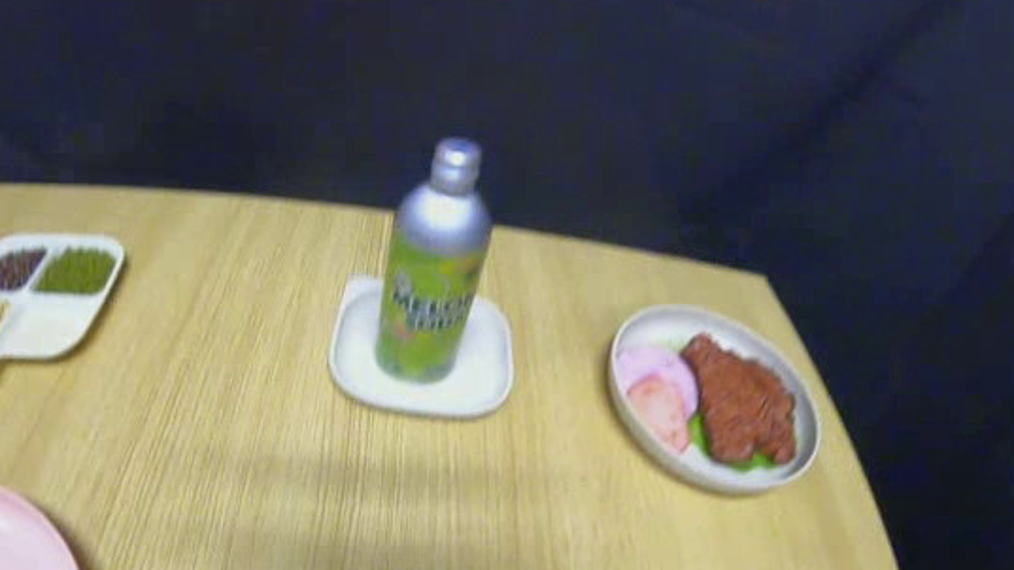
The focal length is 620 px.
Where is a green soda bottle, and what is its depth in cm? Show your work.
Location: (444, 214)
Edge pixels: (390, 250), (481, 268)
Span in pixels = sqrt((481 - 390)^2 + (268 - 250)^2) = 93 px
Real span: about 5.4 cm
Distance from the camera = focal length * real span / span in pixels = 620 * 5.4 / 93 = 36.0 cm
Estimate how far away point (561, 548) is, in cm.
36.1
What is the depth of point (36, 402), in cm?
38.5
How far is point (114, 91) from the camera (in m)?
0.565
